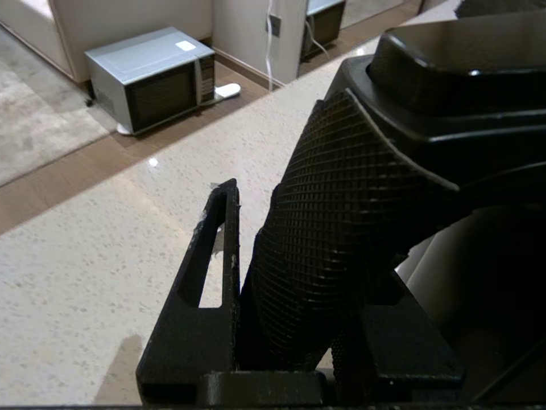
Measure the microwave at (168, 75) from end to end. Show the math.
True size ≈ 55.8 cm
Edges: (95, 97), (214, 62)
Apparent size = √((214 − 95)² + (97 − 62)²) = 124 px
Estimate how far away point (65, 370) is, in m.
0.23
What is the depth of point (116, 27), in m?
1.57
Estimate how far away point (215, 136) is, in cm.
39.8
